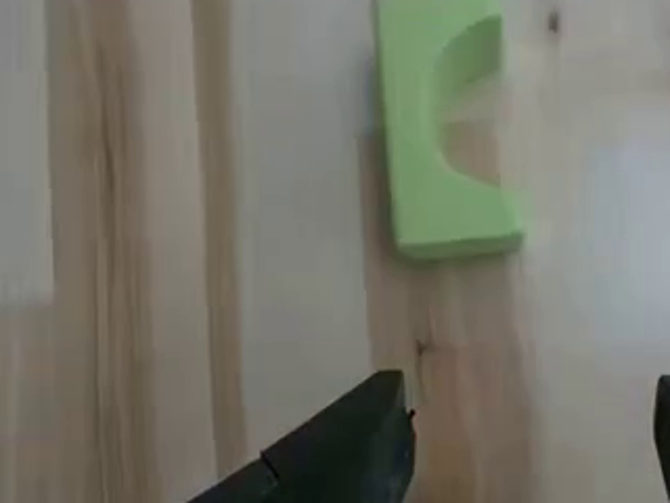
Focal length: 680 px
distance camera the spot at pixel (346, 269)
Report lengths in mm. Answer in JSON.
Answer:
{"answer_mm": 182}
distance camera the spot at pixel (68, 114)
Report lengths in mm. Answer in JSON.
Answer:
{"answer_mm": 208}
distance camera the spot at pixel (574, 110)
Report lengths in mm. Answer in JSON.
Answer:
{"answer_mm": 171}
distance camera the spot at pixel (595, 195)
Report lengths in mm. Answer in JSON.
Answer:
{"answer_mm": 167}
distance camera the spot at pixel (413, 63)
Report lengths in mm. Answer in JSON.
Answer:
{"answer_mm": 153}
